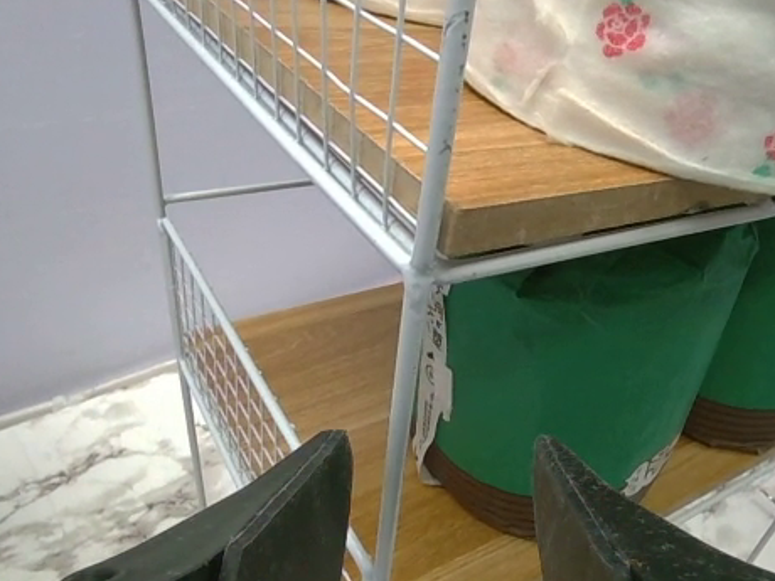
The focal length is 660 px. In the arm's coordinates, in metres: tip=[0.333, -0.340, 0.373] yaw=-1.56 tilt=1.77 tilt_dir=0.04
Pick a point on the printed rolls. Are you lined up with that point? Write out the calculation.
Printed rolls: at (710, 59)
Spot straight below the gripper: (432, 453)
Offset right in the image ≈ 0.033 m
Offset up in the image ≈ 0.009 m
Image right, in the arm's axes = (cos(yaw), sin(yaw)) = (cos(-1.56), sin(-1.56)) = (0.011, -1.000)
Image up, in the arm's axes = (-sin(yaw), cos(yaw)) = (1.000, 0.011)
Move = offset right × image right + offset up × image up = 0.033 × (0.011, -1.000) + 0.009 × (1.000, 0.011) = (0.009, -0.033) m
Goal = tip + move = (0.333, -0.340) + (0.009, -0.033) = (0.342, -0.373) m
Distance to move = √(0.009² + (-0.033)²) = 0.034 m
Lined up (within 0.02 m)? 0.034 ≥ 0.02, so no
